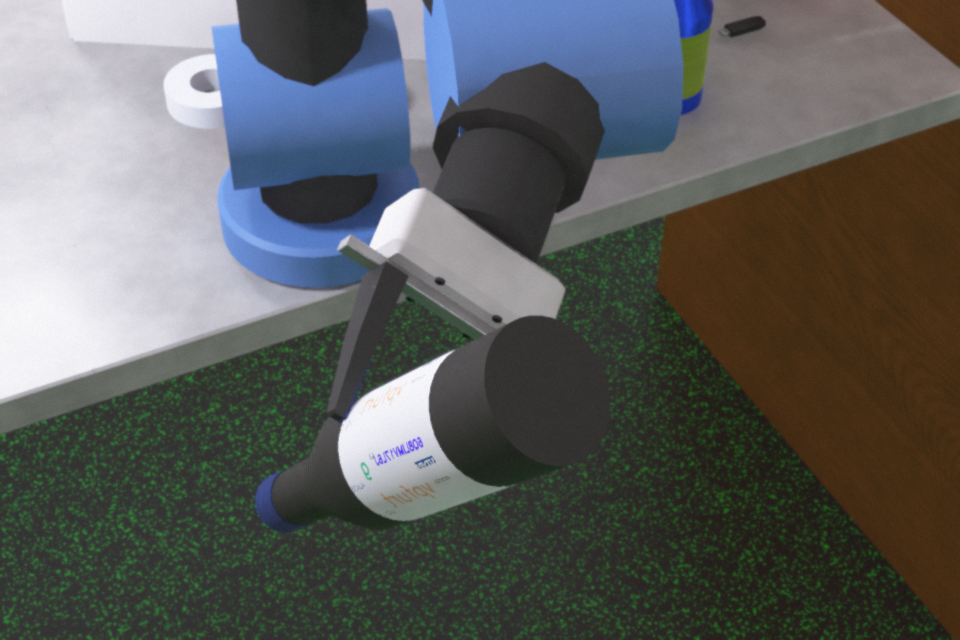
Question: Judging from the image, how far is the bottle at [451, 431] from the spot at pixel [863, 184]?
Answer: 1310 mm.

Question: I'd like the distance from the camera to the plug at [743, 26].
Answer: 1225 mm.

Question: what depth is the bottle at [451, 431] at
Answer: 580 mm.

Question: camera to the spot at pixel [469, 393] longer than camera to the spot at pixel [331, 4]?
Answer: No.

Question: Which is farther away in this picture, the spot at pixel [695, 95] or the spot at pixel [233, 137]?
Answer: The spot at pixel [695, 95].

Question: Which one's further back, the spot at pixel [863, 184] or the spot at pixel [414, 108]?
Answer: The spot at pixel [863, 184].

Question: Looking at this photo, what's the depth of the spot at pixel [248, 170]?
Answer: 947 mm.

